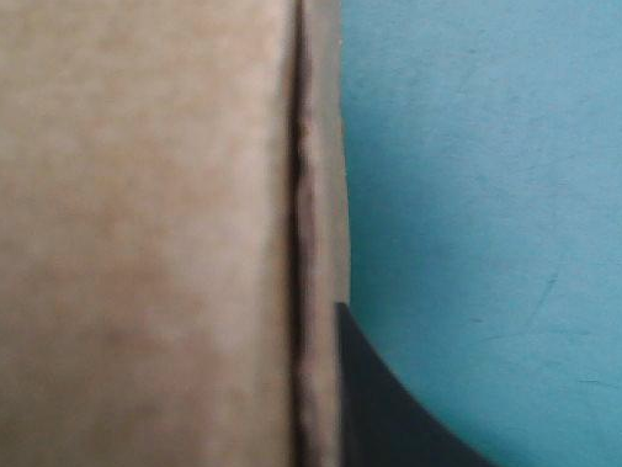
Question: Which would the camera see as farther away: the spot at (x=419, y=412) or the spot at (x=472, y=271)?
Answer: The spot at (x=472, y=271) is farther.

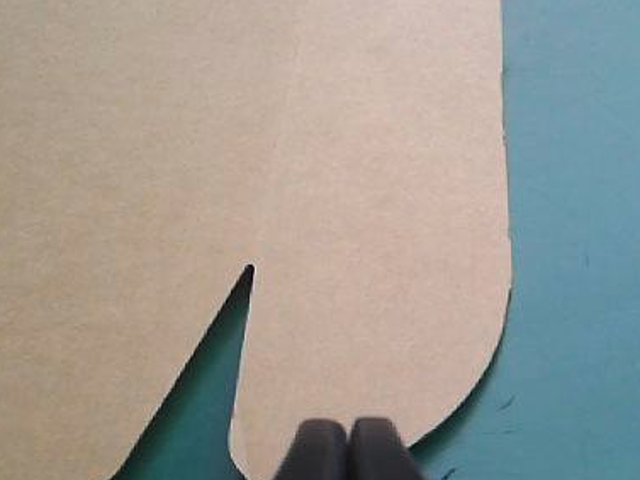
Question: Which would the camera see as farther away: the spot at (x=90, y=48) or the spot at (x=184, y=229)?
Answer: The spot at (x=90, y=48) is farther.

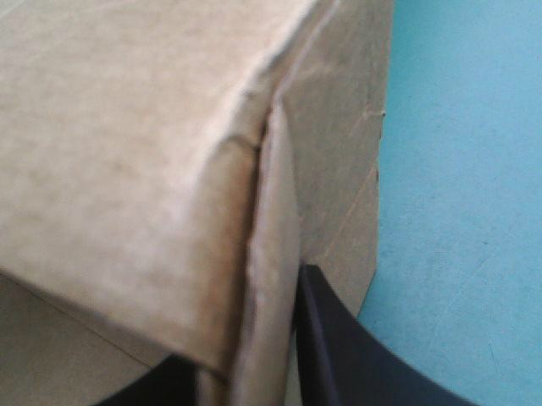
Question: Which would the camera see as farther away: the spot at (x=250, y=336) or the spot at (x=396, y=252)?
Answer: The spot at (x=396, y=252) is farther.

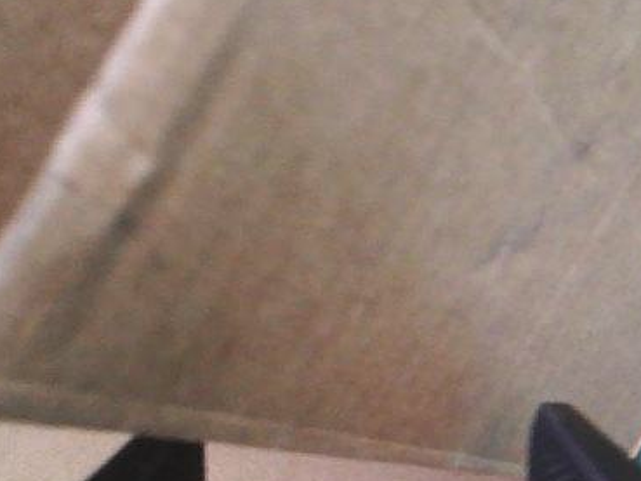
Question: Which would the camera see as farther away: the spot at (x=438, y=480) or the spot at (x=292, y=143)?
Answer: The spot at (x=438, y=480) is farther.

